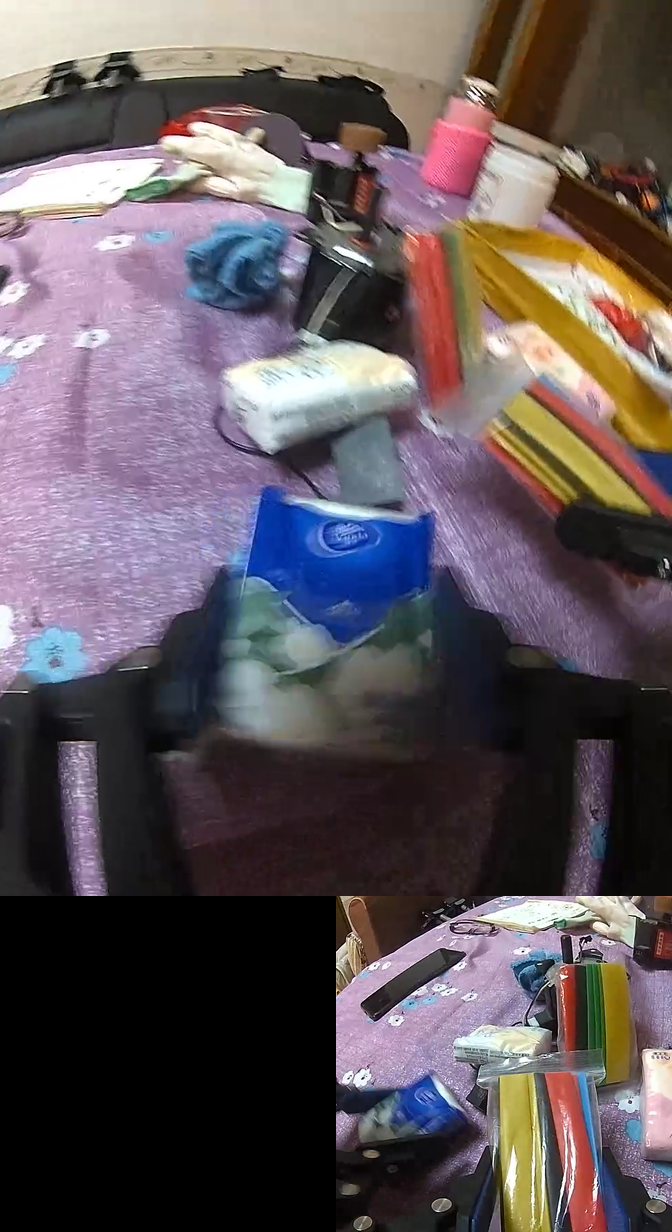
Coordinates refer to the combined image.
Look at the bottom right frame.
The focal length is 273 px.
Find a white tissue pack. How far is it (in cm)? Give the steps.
Pixel: (501, 1044)
Opposite edges: (453, 1049), (551, 1033)
Span in the image = √((551 − 453)² + (1049 − 1033)²) = 99 px
Actual span ≈ 7.2 cm
Distance = focal length × actual span ÷ span in the image = 273 × 7.2 ÷ 99 = 19.9 cm
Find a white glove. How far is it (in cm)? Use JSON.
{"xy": [612, 904], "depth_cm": 36.0}
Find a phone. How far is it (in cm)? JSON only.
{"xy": [412, 984], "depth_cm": 31.9}
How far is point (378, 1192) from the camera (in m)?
0.150
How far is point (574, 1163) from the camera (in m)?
0.105
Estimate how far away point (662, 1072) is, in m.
0.164
